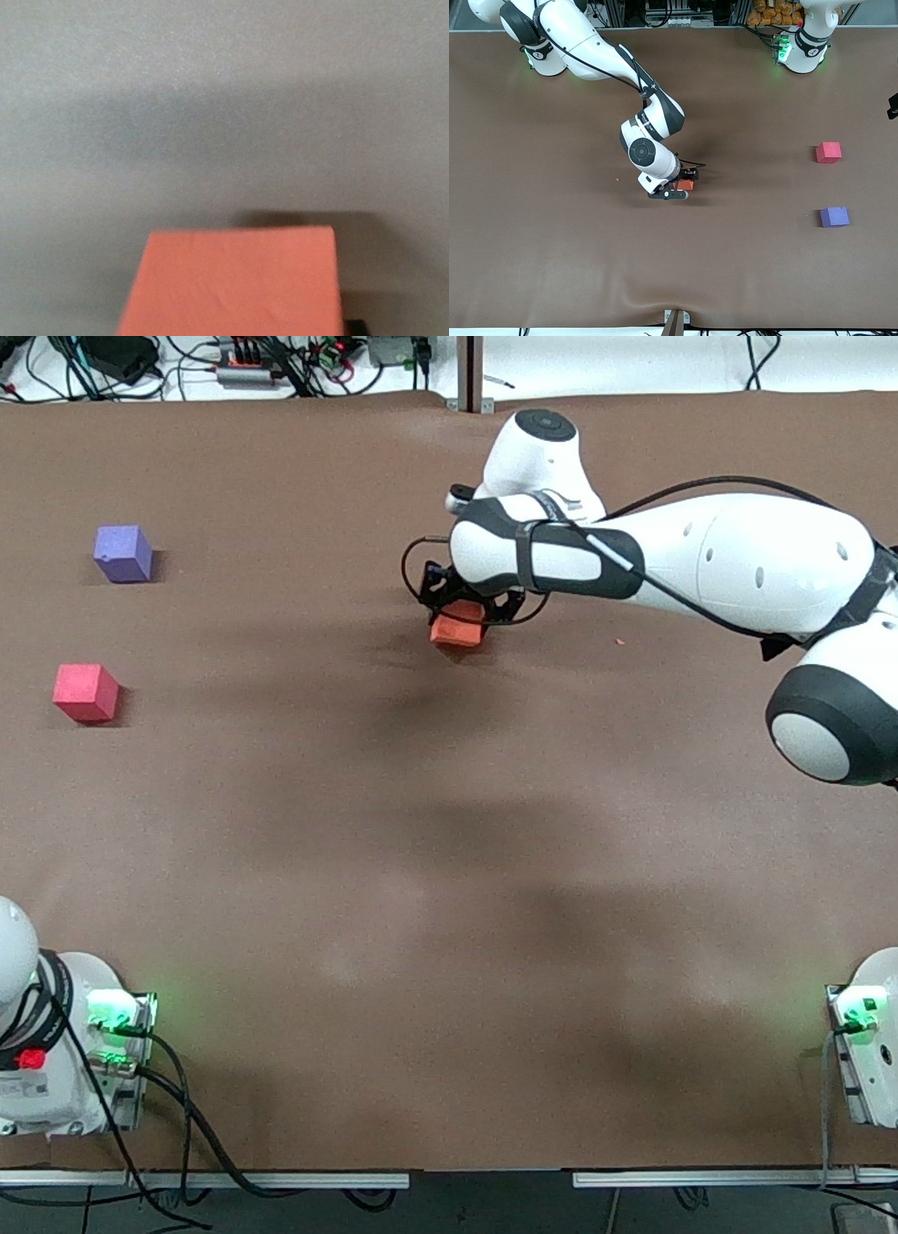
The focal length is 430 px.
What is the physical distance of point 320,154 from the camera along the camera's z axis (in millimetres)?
166

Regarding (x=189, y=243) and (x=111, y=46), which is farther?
(x=111, y=46)

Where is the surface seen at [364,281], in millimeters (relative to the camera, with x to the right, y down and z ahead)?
(58, 47, 172)

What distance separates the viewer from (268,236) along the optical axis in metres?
0.140

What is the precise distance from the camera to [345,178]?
0.542 feet

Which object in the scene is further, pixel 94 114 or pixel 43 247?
pixel 43 247

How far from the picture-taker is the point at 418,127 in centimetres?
15.0

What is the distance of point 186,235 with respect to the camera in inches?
5.75

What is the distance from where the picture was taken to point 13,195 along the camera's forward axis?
8.84 inches

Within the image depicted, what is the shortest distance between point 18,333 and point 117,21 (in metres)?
0.181

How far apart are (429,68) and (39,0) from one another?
15.9cm

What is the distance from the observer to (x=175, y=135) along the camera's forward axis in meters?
0.189

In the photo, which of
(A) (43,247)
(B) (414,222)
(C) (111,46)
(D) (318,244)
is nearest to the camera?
(D) (318,244)

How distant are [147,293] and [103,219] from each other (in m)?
0.090

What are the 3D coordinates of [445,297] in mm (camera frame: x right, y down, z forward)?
(88, 52, 161)

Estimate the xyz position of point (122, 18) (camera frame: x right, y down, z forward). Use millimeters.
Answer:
(-40, -60, 179)

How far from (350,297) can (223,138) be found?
0.085 meters

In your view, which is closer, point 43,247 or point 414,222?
point 414,222

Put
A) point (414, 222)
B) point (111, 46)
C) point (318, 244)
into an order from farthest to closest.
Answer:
point (111, 46) → point (414, 222) → point (318, 244)

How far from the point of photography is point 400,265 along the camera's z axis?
16.5 centimetres

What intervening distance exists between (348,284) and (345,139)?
6.1cm

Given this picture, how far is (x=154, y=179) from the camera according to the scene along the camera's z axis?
0.649ft
